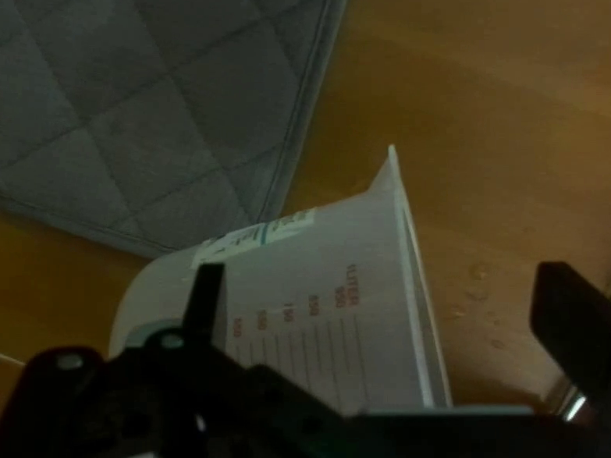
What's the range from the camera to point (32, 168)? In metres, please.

0.29

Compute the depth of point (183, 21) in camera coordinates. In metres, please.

0.27

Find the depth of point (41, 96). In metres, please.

0.28

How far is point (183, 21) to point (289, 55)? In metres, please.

0.05

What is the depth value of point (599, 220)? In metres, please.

0.29

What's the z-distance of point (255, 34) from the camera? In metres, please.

0.27

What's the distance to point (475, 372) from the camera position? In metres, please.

0.31

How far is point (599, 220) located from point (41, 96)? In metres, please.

0.28

